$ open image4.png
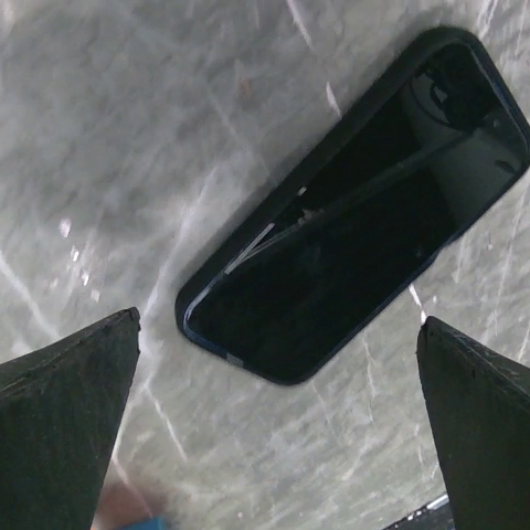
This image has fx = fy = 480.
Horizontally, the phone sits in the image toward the right.
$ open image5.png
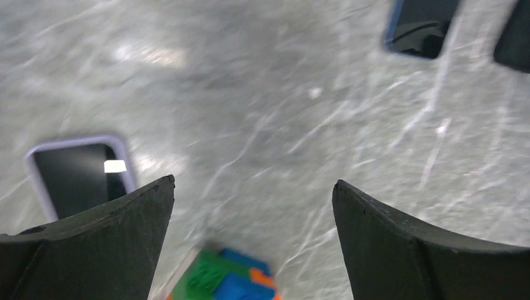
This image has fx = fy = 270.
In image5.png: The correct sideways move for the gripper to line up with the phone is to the left.
